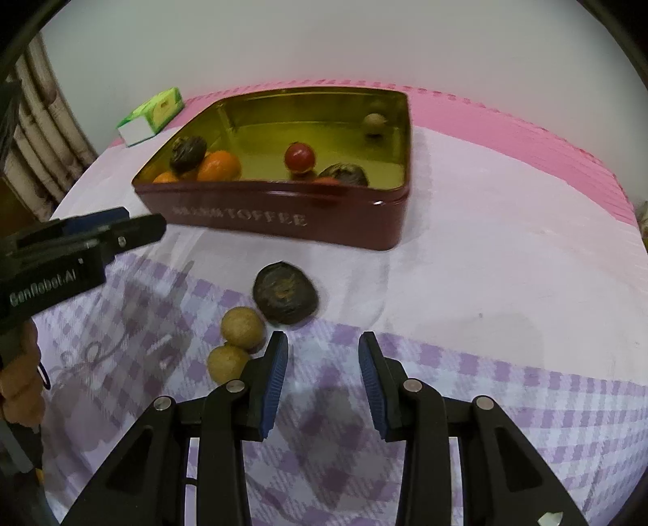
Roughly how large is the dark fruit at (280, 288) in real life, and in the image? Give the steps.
Actual size ≈ 3.6 cm
Endpoints: (266, 266), (301, 320)
Size in the image = √((301 - 266)² + (320 - 266)²) = 64 px
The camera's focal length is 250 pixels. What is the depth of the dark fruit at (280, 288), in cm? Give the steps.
Depth = focal length · actual size / size in the image = 250 · 3.6 / 64 = 14.1 cm
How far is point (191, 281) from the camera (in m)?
0.167
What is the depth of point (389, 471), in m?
0.096
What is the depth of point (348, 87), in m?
0.211
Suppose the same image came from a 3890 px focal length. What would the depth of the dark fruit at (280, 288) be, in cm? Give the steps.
Depth = focal length · actual size / size in the image = 3890 · 3.6 / 64 = 218.8 cm
